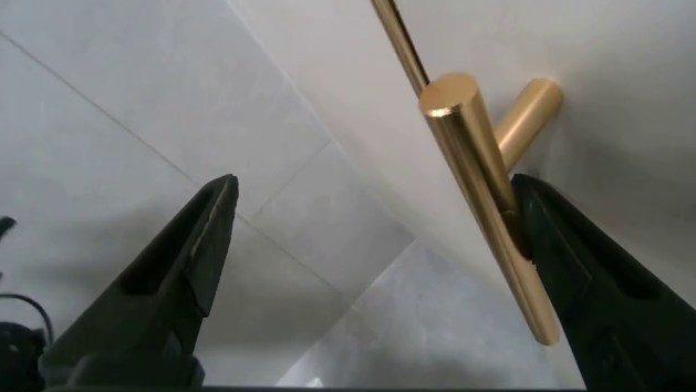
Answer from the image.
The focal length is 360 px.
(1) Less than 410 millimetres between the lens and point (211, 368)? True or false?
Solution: false
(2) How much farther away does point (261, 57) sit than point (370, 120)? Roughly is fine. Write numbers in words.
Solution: one hundred twenty-three millimetres
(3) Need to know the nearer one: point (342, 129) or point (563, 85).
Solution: point (563, 85)
